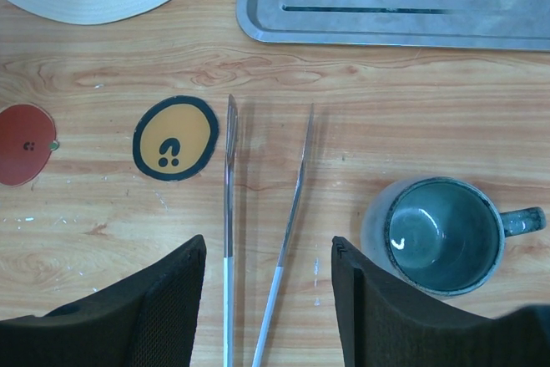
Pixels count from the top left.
Which horizontal direction in the frame leads the round sticker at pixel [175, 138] to the handle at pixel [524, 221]?
A: right
B: left
A
Measured from the round sticker, is the handle up or down in the camera frame?
A: up
B: down
B
In the direction the gripper is pointing, would moving 0.13 m take the fingertips beyond the handle?
A: No
B: Yes
B
Would 0.1 m of travel straight ahead put the fingertips short of the round sticker?
A: Yes
B: No
A
